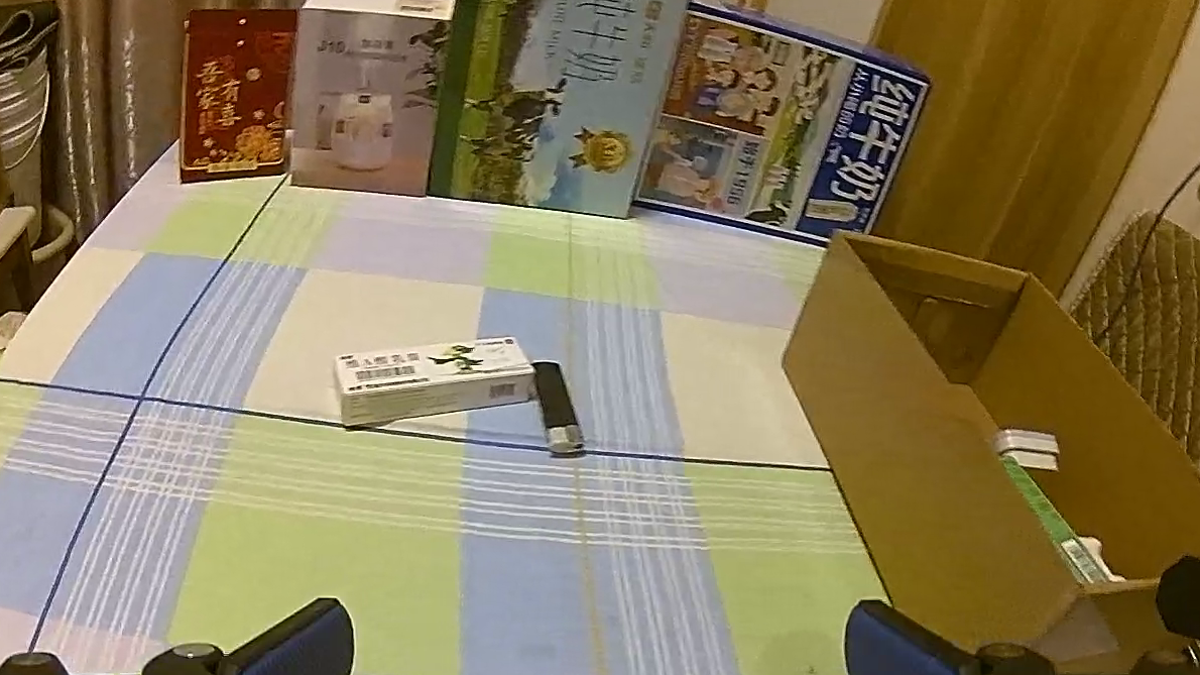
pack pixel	(434, 385)
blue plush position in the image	No blue plush visible
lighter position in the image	(557, 410)
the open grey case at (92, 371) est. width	Not visible
